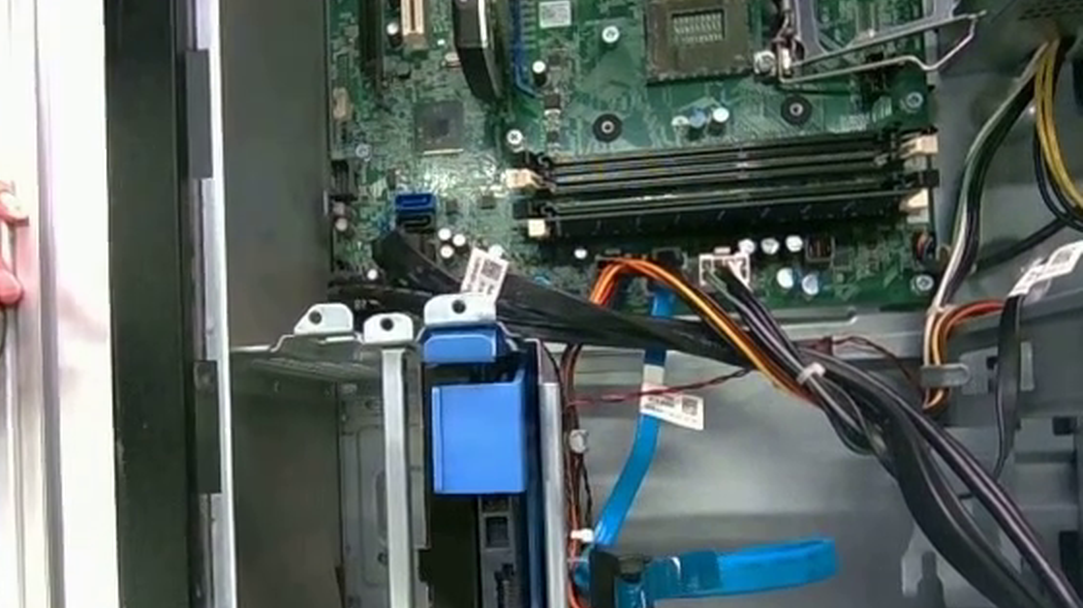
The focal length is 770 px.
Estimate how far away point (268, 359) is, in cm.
21.5
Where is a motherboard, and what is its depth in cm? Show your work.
Position in the image: (560, 101)
Edge pixels: (330, 121), (930, 121)
Size in pixels = 930 - 330 = 600 px
Physical size ~ 24.5 cm
Distance from the camera = focal length * physical size / size in pixels = 770 * 24.5 / 600 = 31.4 cm
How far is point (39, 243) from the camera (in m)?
0.38
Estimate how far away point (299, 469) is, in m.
0.29
